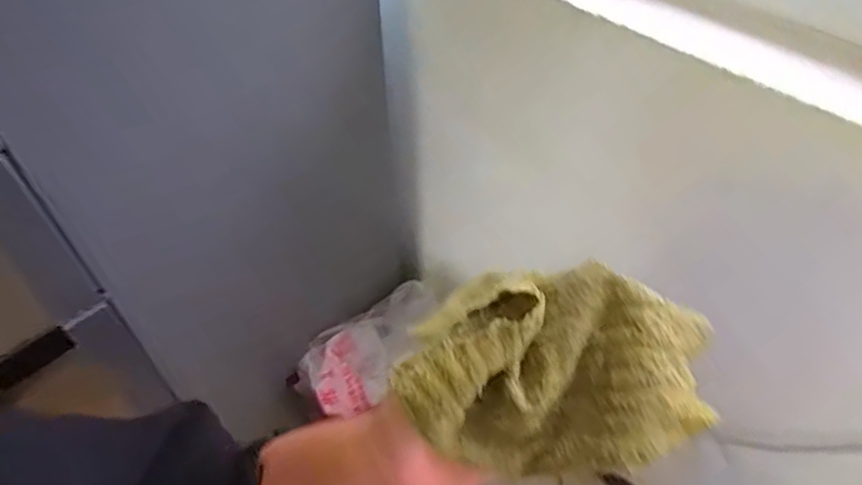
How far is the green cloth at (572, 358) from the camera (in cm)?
28.6
